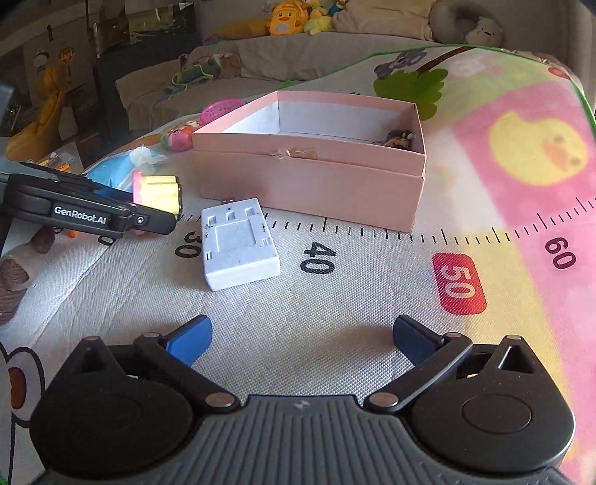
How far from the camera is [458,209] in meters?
0.23

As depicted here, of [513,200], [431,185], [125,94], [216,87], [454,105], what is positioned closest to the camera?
[513,200]

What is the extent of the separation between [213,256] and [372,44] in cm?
121.1

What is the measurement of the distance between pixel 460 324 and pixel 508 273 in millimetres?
66

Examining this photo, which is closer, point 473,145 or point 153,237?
point 153,237

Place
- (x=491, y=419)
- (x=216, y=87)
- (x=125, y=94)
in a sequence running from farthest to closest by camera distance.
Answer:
(x=125, y=94)
(x=216, y=87)
(x=491, y=419)

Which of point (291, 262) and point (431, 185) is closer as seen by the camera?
point (291, 262)

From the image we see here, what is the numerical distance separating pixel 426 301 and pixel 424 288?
0.01 metres

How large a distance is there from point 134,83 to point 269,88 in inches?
52.90

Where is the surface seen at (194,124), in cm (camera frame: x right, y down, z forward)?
(-17.8, -20.8, 39.9)

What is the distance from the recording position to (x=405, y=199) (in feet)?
0.64

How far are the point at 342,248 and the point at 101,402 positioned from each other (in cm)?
18.1

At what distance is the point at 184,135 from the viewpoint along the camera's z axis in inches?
13.65

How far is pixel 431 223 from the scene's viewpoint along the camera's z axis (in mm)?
223

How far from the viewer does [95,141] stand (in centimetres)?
168.3

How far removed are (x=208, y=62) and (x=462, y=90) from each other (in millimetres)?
1691

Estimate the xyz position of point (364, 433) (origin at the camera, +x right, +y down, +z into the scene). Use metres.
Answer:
(0.012, 0.036, 0.045)

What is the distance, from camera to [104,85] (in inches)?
58.26

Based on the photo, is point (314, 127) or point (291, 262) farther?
point (314, 127)

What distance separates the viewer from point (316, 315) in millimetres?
162

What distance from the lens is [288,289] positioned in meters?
0.18

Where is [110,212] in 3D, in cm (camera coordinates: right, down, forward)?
(-11.7, -2.3, 13.9)

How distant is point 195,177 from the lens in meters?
0.30
